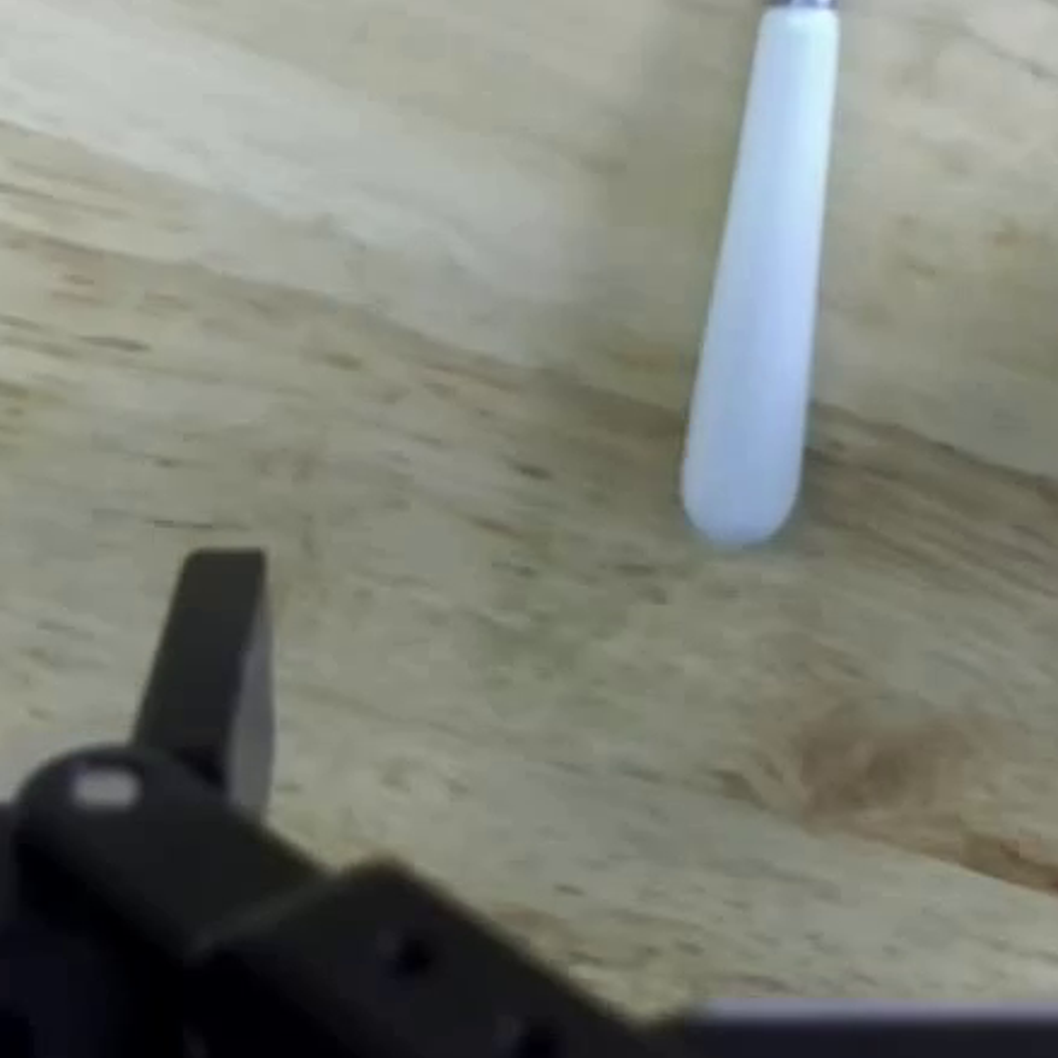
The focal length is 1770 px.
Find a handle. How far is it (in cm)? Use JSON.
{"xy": [753, 379], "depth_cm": 20.0}
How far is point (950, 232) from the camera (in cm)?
20.3
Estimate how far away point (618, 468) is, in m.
0.209
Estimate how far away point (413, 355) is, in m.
0.204
